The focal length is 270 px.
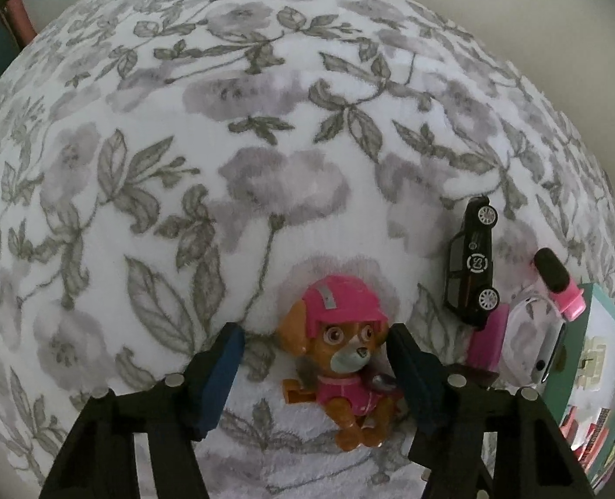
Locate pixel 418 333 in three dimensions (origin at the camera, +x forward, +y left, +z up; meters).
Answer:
(0.131, -0.060, -0.045)

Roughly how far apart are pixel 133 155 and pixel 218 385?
0.457ft

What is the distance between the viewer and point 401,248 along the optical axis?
139 millimetres

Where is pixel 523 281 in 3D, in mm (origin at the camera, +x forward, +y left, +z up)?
(146, -156, -21)

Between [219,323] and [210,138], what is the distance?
10.3 cm

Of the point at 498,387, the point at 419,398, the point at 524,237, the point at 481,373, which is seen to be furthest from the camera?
the point at 524,237

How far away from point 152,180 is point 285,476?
0.592 ft

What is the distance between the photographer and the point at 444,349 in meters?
0.13

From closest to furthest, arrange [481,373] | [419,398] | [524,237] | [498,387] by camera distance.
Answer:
[419,398]
[481,373]
[498,387]
[524,237]

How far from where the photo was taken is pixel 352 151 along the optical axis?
14.8 centimetres

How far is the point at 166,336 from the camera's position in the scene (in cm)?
11.6

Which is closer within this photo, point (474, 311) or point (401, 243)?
point (474, 311)

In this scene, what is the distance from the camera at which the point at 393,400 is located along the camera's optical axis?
102 millimetres

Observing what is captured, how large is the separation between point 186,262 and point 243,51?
0.526 feet

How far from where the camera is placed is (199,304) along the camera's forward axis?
0.12m

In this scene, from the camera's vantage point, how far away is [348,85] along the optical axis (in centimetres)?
15.8

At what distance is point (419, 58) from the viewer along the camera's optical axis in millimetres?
177

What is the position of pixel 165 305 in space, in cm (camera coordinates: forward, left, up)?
(11.9, 7.1, -2.7)

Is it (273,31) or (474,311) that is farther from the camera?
(273,31)

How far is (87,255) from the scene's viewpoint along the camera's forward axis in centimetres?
11.7

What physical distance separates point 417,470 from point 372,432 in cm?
6.9

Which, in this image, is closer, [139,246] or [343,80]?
[139,246]

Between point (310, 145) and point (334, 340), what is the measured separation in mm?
106
